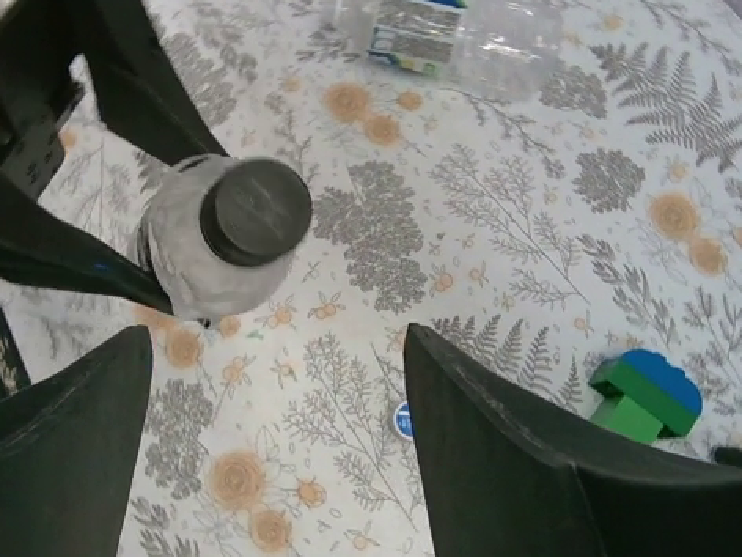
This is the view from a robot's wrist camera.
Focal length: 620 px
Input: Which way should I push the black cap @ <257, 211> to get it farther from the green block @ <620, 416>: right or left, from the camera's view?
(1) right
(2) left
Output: 2
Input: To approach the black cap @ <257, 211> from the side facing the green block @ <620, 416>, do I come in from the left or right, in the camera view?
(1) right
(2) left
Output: 1
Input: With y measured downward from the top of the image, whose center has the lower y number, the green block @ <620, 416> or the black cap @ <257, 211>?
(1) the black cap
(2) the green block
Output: 1
